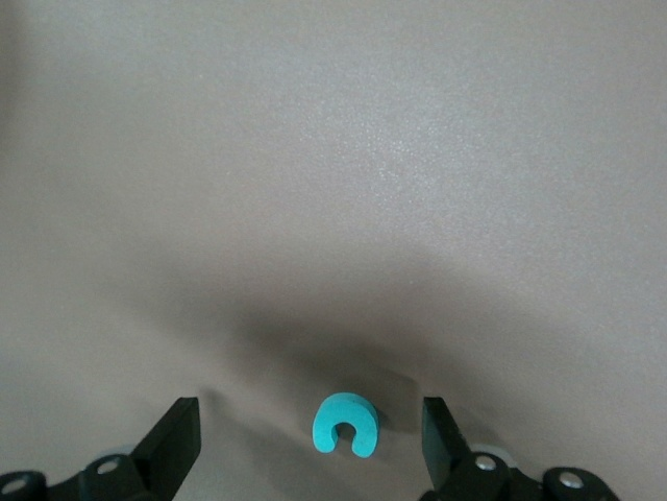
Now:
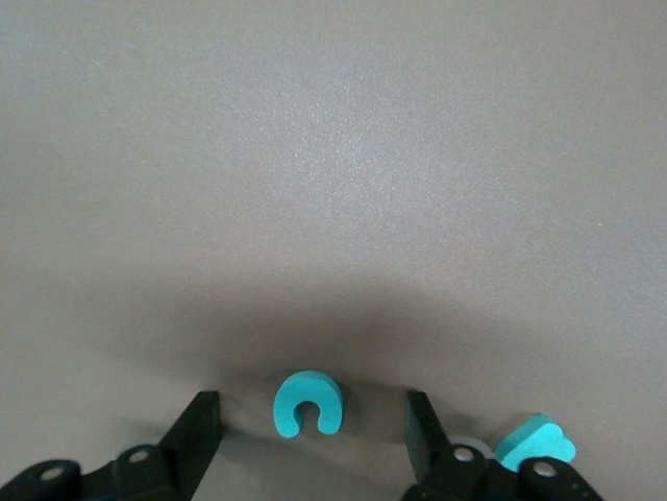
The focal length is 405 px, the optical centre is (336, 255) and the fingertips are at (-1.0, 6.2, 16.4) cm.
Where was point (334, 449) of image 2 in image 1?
[363, 472]
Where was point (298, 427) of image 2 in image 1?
[333, 444]
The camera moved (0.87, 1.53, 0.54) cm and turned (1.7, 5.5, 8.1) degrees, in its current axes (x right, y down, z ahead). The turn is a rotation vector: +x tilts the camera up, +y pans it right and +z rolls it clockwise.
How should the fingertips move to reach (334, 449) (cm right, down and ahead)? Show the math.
Match in image 1: (363, 472)
Lens distortion: small
Corrected for the turn = (363, 472) rotated by (-1.7, -5.5, -8.1) degrees = (356, 483)
Disparity in y = 483 − 449 = 34 px
Pixels from centre = 483 − 255 = 228 px
Depth = (focal length × move down − pixels from centre × move ahead) / disparity = (405 × 1.53 − 228 × 0.54) / 34 = (619.65 − 123.12) / 34 = 496.53 / 34 = 14.6 cm
Right of the camera = (x − centre x) × depth / focal length = (334 − 336) × 14.6 / 405 = -0.1 cm
Down from the camera = (y − centre y) × depth / focal length = (449 − 255) × 14.6 / 405 = 7.0 cm
Offset = (right, down, depth) − fingertips = (-0.1, 7.0, 14.6) − (-1.0, 6.2, 16.4) = (0.9, 0.8, -1.8) cm
Between the fingers? yes
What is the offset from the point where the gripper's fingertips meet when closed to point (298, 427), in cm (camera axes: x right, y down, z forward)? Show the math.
Match in image 1: (333, 444)
Lens distortion: small
Corrected for the turn = (333, 444) rotated by (-1.7, -5.5, -8.1) degrees = (322, 461)
Disparity in y = 461 − 427 = 34 px
Pixels from centre = 461 − 255 = 206 px
Depth = (focal length × move down − pixels from centre × move ahead) / disparity = (405 × 1.53 − 206 × 0.54) / 34 = (619.65 − 111.24) / 34 = 508.41 / 34 = 15.0 cm
Right of the camera = (x − centre x) × depth / focal length = (298 − 336) × 15.0 / 405 = -1.4 cm
Down from the camera = (y − centre y) × depth / focal length = (427 − 255) × 15.0 / 405 = 6.4 cm
Offset = (right, down, depth) − fingertips = (-1.4, 6.4, 15.0) − (-1.0, 6.2, 16.4) = (-0.4, 0.2, -1.4) cm
Between the fingers? yes
